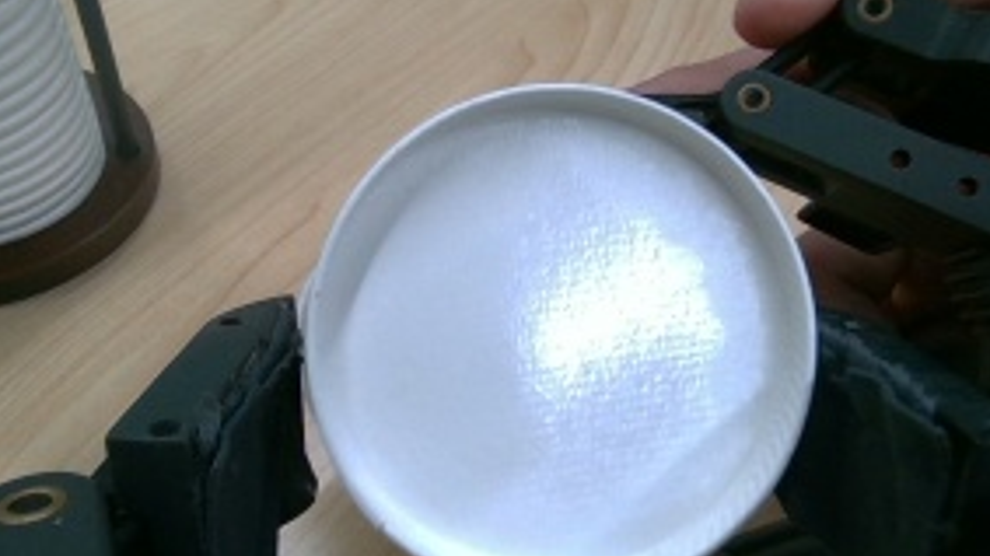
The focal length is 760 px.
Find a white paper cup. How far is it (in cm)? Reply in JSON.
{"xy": [557, 305], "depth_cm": 9.2}
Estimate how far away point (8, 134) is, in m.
0.20
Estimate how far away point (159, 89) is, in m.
0.29
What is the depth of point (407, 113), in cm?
29.4
